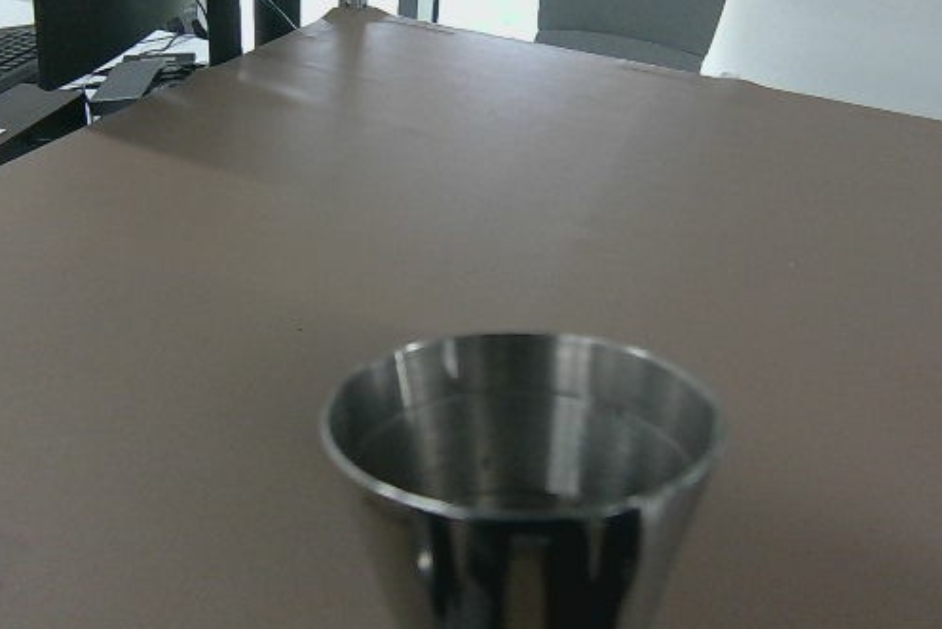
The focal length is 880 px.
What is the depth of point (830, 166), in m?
0.95
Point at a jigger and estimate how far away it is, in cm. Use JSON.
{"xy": [528, 468], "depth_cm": 16.0}
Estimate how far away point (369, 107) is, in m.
0.98
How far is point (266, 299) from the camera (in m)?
0.62
